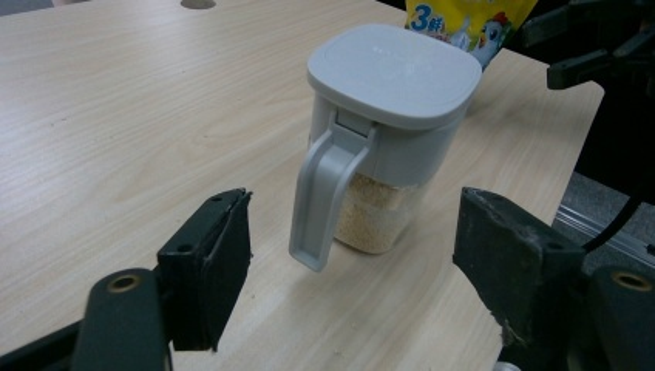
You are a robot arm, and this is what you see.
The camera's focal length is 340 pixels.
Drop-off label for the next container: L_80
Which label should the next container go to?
It should go to L_80.

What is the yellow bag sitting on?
It's on the light wood-look table.

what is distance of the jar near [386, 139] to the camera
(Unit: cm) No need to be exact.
15 cm.

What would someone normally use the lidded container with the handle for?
It's for storing and dispensing dry food or seasoning.

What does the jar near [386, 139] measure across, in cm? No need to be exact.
I'd put it at 7 cm.

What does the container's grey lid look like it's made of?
It looks like plastic.

